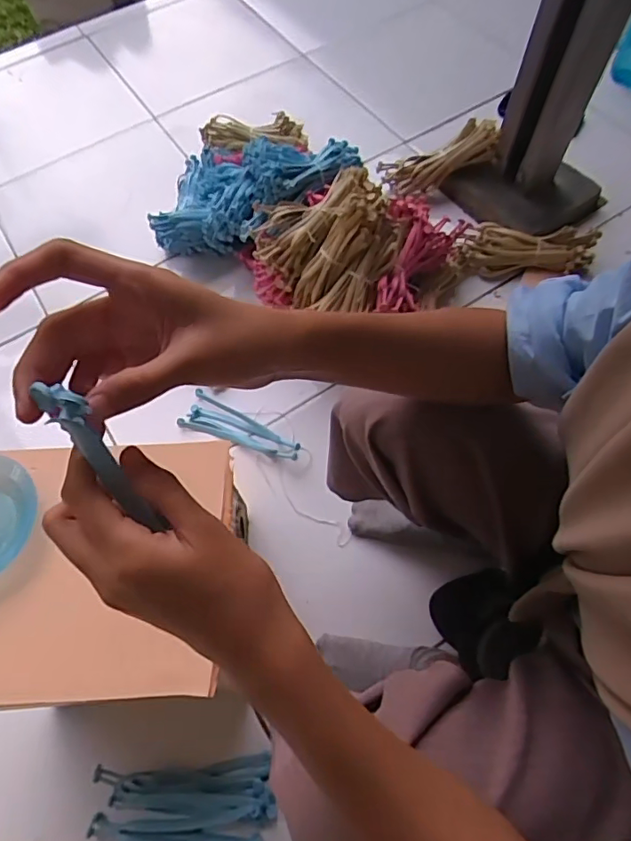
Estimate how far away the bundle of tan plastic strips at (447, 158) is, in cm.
98.4
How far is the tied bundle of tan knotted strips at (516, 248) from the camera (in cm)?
90.8
